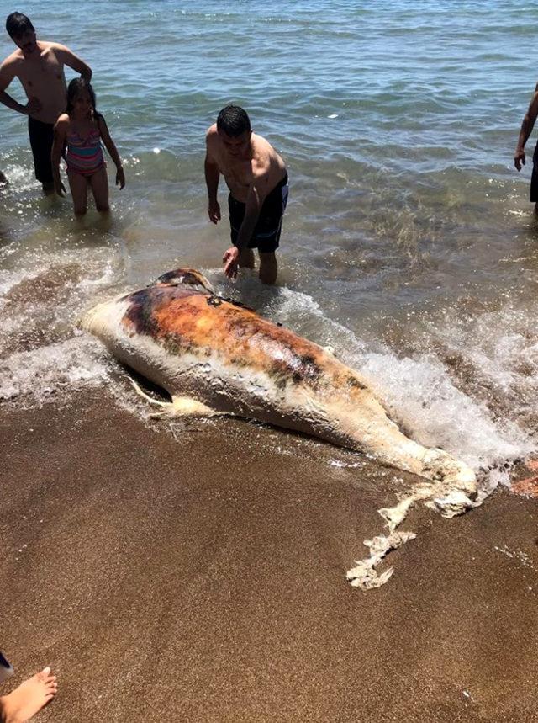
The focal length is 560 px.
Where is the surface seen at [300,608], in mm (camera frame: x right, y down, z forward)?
(144, 1129, 2566)

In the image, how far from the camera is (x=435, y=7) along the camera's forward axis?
2003 centimetres

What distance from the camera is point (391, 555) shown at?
111 inches

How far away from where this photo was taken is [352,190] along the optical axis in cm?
736

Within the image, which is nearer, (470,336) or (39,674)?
(39,674)

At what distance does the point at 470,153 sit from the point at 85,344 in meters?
6.62

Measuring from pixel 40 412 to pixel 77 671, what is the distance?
1853 mm

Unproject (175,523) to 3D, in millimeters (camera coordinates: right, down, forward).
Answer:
(-501, 867, 3000)

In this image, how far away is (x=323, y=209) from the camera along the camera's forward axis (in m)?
6.92

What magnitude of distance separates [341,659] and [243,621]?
0.45 meters

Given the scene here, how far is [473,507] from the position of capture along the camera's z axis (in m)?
3.04

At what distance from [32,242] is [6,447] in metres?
3.38

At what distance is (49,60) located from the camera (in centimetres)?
643

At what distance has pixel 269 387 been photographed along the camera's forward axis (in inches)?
138

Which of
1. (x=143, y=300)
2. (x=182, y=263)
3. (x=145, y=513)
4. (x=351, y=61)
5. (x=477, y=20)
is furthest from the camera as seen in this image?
(x=477, y=20)

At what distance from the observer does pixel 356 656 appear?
238cm

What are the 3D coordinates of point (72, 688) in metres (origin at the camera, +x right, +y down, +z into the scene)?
(-0.80, 1.33, 2.28)

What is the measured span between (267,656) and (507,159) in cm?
785

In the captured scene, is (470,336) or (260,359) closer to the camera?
(260,359)

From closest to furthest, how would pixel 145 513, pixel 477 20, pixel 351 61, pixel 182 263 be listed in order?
pixel 145 513 < pixel 182 263 < pixel 351 61 < pixel 477 20

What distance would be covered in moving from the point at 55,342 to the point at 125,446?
1.42m

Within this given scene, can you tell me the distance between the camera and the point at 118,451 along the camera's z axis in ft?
11.4

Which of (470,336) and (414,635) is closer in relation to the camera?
(414,635)
